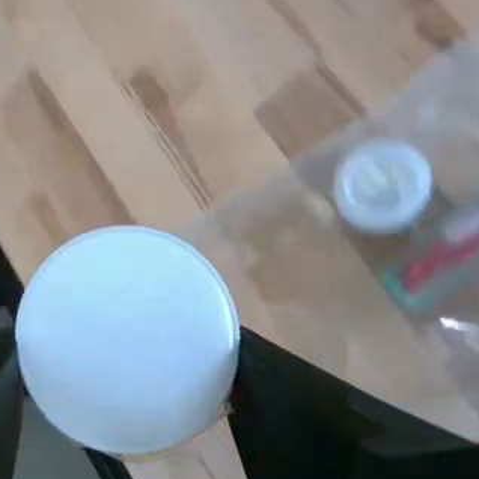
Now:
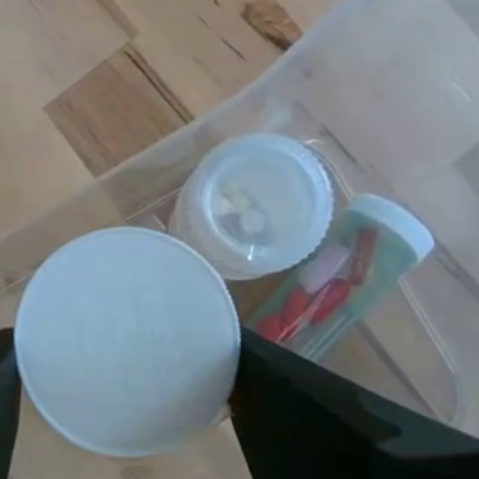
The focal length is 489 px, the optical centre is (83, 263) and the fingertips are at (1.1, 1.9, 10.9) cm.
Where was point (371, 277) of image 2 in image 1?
out of view
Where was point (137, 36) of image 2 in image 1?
[323, 52]
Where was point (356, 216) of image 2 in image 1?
out of view
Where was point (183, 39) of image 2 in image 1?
[360, 52]
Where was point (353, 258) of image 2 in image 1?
out of view
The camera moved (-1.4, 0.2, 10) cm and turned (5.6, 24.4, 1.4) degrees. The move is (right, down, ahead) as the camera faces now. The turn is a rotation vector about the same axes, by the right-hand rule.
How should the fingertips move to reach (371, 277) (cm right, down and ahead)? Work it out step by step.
Match in image 1: out of view, so can't triangulate
Depth by eye: about 14.8 cm
Right of the camera = (x - centre x) * depth / focal length = (371 - 83) * 14.8 / 489 = 8.7 cm
Down from the camera = (y - centre y) * depth / focal length = (277 - 263) * 14.8 / 489 = 0.4 cm
From the fingertips = (right, down, depth) - fingertips = (8.7, 0.4, 14.8) - (1.1, 1.9, 10.9) = (7.6, -1.5, 3.9) cm
Between the fingers? no
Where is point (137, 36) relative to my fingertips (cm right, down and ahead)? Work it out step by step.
Match in image 1: (323, 52)
Lens distortion: small
Corrected for the turn = (323, 52) rotated by (-5.6, -24.4, -1.4) degrees = (90, 122)
Disparity in y = 122 - 36 = 86 px
Pixels from centre = 122 - 263 = -141 px
Depth = (focal length * move down - pixels from centre * move ahead) / disparity = (489 * 0.2 - (-141) * 10) / 86 = (97.8 - (-1410)) / 86 = 1507.8 / 86 = 17.5 cm
Right of the camera = (x - centre x) * depth / focal length = (137 - 83) * 17.5 / 489 = 1.9 cm
Down from the camera = (y - centre y) * depth / focal length = (36 - 263) * 17.5 / 489 = -8.1 cm
From the fingertips = (right, down, depth) - fingertips = (1.9, -8.1, 17.5) - (1.1, 1.9, 10.9) = (0.8, -10.0, 6.6) cm
Between the fingers? no
